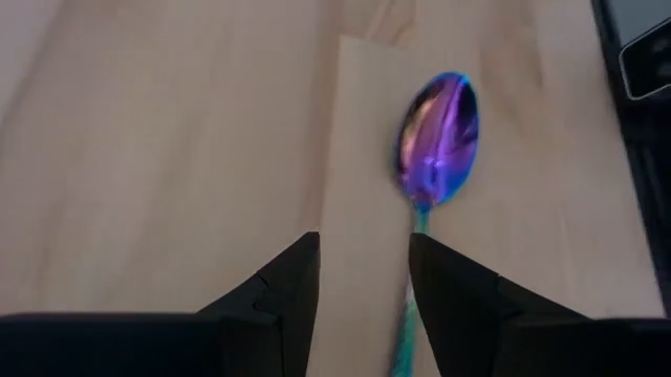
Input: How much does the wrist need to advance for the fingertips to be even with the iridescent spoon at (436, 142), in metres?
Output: 0.072 m.
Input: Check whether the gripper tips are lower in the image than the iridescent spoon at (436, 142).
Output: Yes.
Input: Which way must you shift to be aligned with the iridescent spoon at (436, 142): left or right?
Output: Right.
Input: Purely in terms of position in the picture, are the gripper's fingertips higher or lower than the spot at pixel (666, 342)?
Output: Higher.
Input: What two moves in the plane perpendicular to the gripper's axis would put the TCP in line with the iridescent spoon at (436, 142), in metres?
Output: 0.039 m to the right; 0.020 m up.
